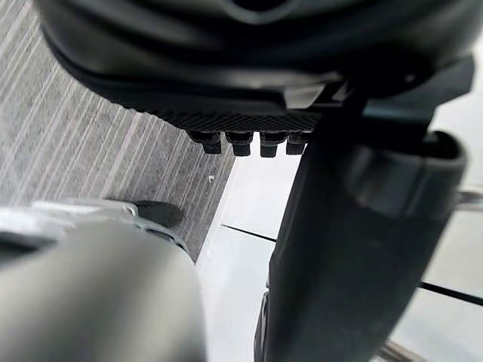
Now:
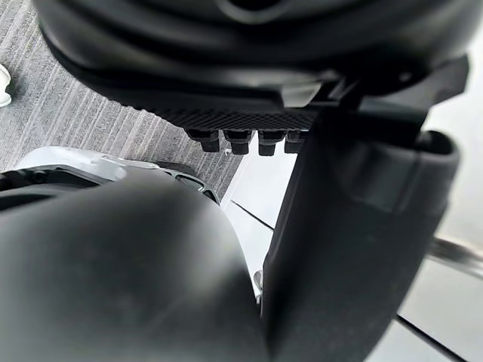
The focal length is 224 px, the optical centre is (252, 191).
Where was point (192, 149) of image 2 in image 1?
[175, 180]
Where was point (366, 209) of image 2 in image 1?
on the gripper
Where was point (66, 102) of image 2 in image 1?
[41, 147]
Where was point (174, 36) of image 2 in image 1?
on the gripper
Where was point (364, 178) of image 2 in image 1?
on the gripper
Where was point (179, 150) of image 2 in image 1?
[163, 182]
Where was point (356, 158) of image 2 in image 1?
on the gripper
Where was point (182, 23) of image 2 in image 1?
on the gripper
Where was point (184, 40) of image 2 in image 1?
on the gripper
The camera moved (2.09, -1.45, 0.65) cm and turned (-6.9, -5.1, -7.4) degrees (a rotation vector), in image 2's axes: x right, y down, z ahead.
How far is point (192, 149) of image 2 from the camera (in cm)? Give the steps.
In image 1: (175, 180)
Lens distortion: small
Without the rotation = (175, 180) rotated by (6.9, 5.1, 7.4) degrees = (199, 145)
Shift in x = 199 - 192 = 7 px, too small to triangulate
Depth by eye ≈ 62.4 cm
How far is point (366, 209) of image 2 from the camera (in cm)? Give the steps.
In image 1: it moves with the camera, so can't triangulate
Depth by eye ≈ 4.6 cm
